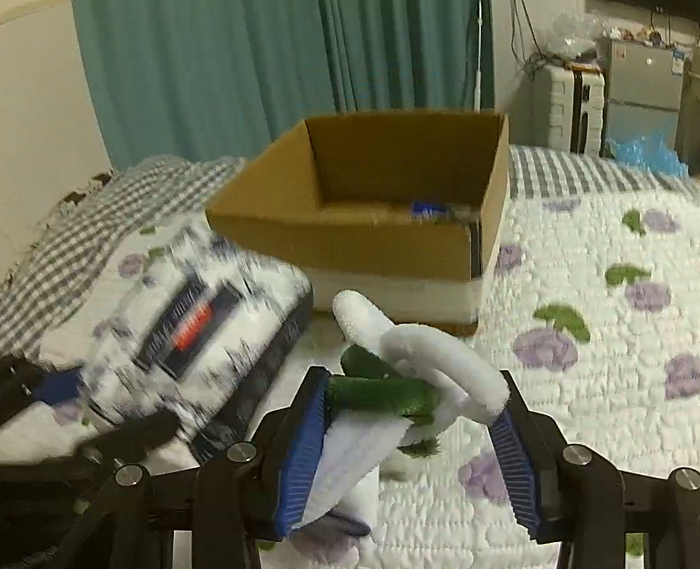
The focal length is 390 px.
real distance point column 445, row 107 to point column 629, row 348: 209.9 cm.
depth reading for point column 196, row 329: 16.5 cm.
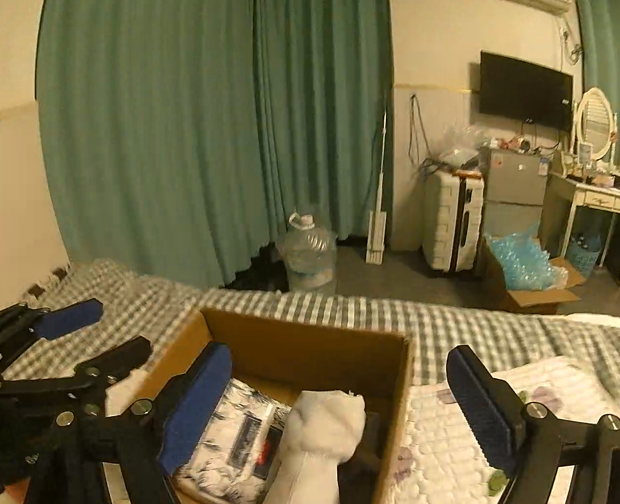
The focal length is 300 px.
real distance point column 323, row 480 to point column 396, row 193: 197.4 cm.
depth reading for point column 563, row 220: 141.7 cm.
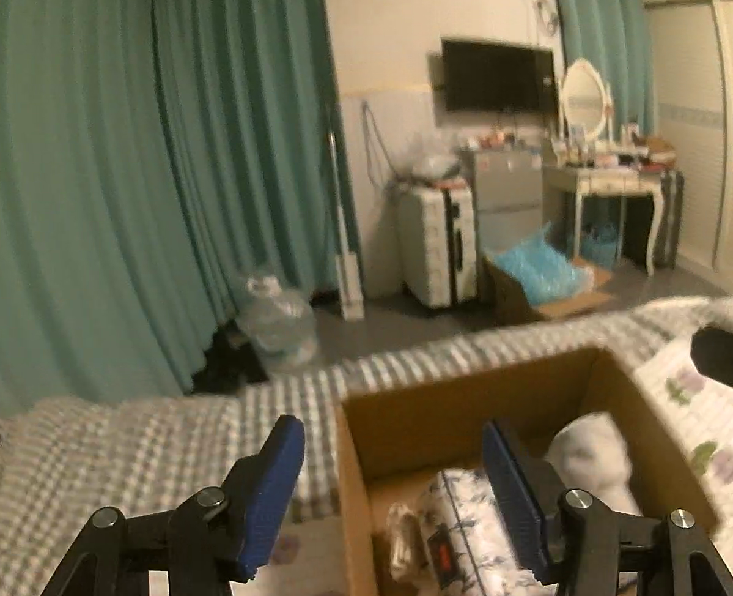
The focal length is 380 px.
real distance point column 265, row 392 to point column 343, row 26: 195.5 cm.
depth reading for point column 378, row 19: 161.6 cm.
